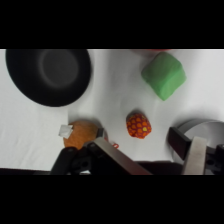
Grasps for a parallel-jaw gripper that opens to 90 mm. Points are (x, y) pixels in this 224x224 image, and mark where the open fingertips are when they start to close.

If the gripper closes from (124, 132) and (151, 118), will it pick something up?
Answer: Yes

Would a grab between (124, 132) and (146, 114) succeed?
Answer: Yes

